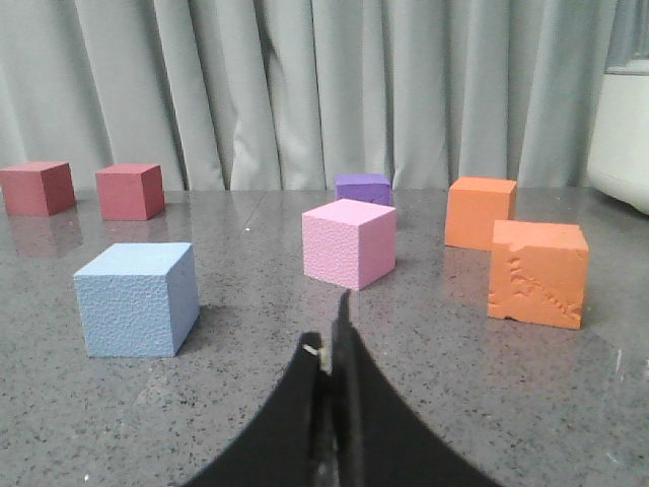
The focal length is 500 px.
Prompt: how far pixel (186, 340) from pixel (611, 400)
Measure in m. Reply in plain English.
Response: Best guess: 0.269 m.

Prompt: From where this photo was taken, how far away is pixel (155, 31), in m? Reply in plain English.
Response: The camera is 0.727 m from pixel (155, 31).

Prompt: Let me know the depth of pixel (388, 406). Measure in m. Reply in plain English.
Response: I'd estimate 0.081 m.

